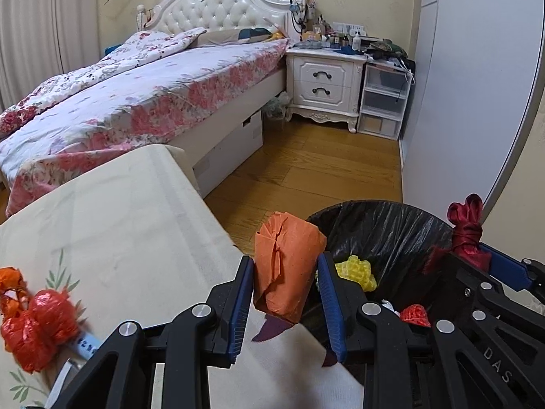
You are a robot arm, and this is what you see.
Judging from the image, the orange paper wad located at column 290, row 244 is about five centimetres long.
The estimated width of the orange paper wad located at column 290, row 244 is three centimetres.
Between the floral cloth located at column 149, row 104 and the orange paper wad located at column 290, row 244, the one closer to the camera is the orange paper wad.
